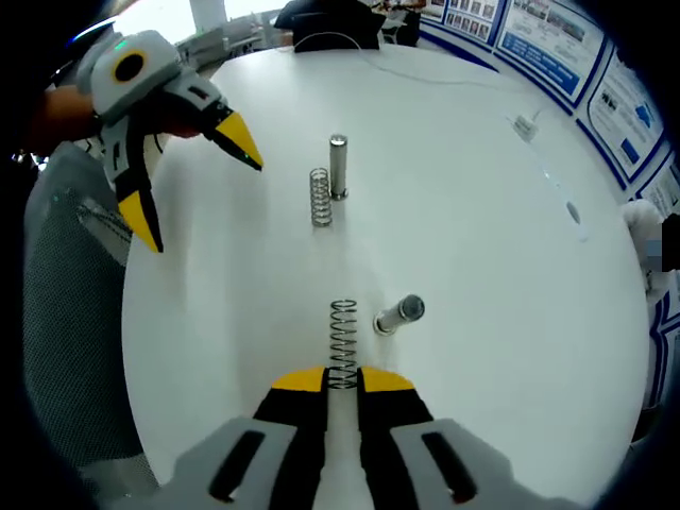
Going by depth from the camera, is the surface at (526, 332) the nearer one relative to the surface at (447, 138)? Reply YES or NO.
YES
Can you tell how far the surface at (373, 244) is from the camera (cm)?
16.6
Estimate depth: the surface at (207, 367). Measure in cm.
12.6
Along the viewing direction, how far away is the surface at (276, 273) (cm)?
15.5
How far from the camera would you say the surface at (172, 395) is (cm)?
11.3
